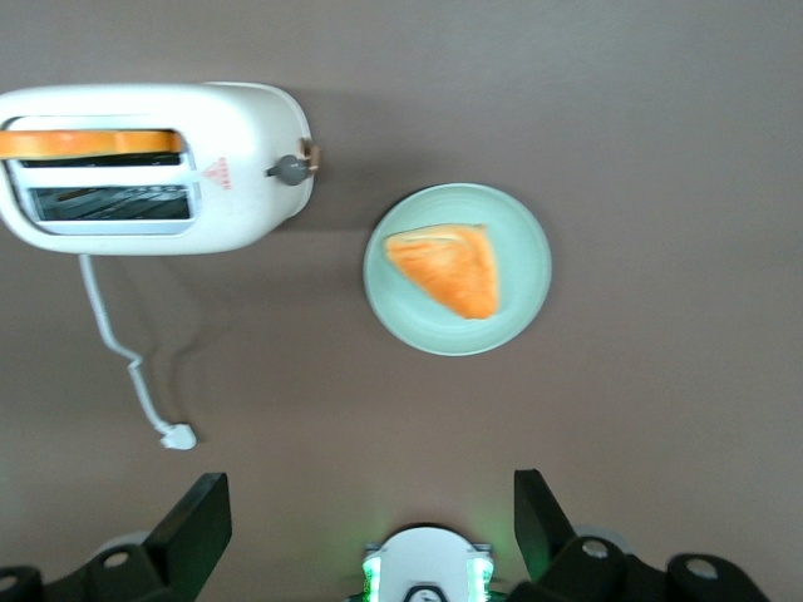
Question: Which sideways move, left or right, gets the gripper away from the toaster button?
Answer: right

Question: Toward the toaster button: must the plate at pixel (527, 238) shift left or right in the frame?
Answer: left

Question: Does 160 mm of forward motion overshoot the toaster button, in terms of where the gripper's fingertips end up?
Answer: no

